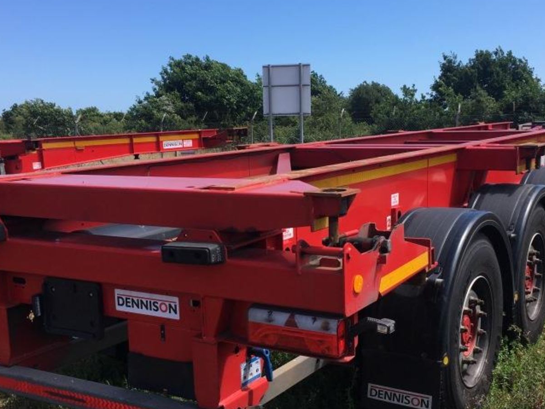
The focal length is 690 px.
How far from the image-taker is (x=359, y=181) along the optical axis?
3.44 m

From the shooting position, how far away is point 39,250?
309 centimetres

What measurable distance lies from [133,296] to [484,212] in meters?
1.98

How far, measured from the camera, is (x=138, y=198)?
9.15 ft

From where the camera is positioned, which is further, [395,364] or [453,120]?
[453,120]

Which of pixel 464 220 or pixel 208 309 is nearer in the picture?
pixel 208 309

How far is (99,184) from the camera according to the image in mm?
2997

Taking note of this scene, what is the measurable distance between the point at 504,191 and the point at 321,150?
1.50m

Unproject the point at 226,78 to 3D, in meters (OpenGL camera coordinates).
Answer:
(-2.56, 7.02, -38.79)

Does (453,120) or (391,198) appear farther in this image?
(453,120)

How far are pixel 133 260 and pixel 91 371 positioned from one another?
220cm

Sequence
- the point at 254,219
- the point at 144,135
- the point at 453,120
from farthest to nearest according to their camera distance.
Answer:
the point at 453,120 → the point at 144,135 → the point at 254,219

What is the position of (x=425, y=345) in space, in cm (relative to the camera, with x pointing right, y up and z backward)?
(74, -68, -328)

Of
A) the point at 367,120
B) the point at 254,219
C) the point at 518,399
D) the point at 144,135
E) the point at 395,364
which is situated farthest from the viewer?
the point at 367,120

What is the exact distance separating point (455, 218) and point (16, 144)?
7453 millimetres

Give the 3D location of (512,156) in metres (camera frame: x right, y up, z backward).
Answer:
(1.62, 0.32, -4.59)

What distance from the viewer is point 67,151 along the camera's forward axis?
415 inches

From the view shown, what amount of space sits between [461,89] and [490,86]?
1367 mm

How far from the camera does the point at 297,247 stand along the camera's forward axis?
2486 millimetres

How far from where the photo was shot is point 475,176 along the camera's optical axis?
16.5ft

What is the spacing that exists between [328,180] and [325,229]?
0.38 metres

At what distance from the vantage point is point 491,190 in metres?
4.91

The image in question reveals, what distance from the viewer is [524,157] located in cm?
485
